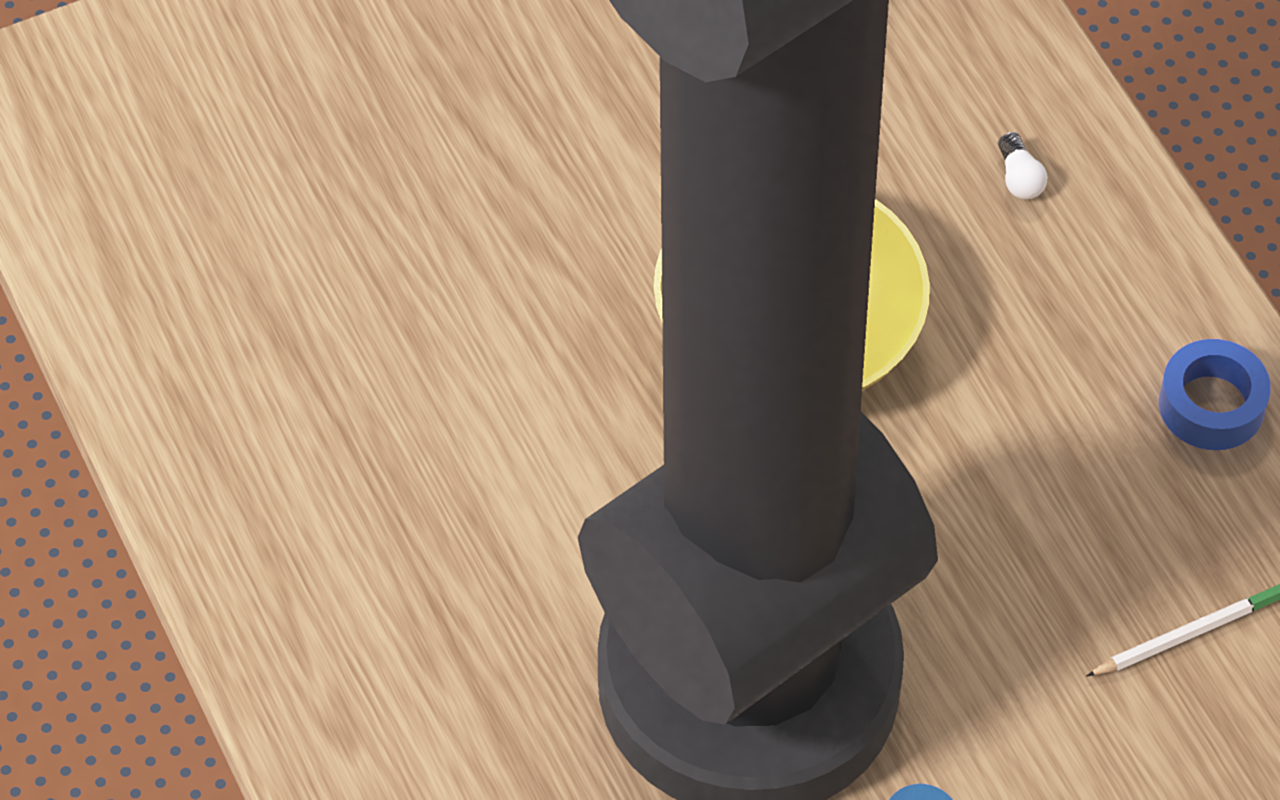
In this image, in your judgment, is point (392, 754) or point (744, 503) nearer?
point (744, 503)

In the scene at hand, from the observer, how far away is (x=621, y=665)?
1.652 metres

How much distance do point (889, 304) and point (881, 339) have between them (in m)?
0.019

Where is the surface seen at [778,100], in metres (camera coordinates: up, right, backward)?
(0.101, 0.047, -1.268)

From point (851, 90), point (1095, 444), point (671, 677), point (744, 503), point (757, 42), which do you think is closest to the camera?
point (757, 42)

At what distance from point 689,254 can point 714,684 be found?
0.252 meters

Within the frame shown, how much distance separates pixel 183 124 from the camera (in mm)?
1852

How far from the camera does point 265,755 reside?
166.7 cm

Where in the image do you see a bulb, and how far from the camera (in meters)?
(1021, 168), 1.817 meters

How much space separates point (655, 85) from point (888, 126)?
117 mm

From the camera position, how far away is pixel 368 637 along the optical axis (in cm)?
169.9

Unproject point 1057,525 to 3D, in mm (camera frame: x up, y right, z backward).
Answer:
(-58, 192, -1733)

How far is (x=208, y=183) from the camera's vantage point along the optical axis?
1.833 metres

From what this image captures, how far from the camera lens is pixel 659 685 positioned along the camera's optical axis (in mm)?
1607

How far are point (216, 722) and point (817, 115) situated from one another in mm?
528

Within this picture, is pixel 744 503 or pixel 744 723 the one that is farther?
pixel 744 723

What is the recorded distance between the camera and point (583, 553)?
1.591m

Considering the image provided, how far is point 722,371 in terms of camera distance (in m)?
1.410
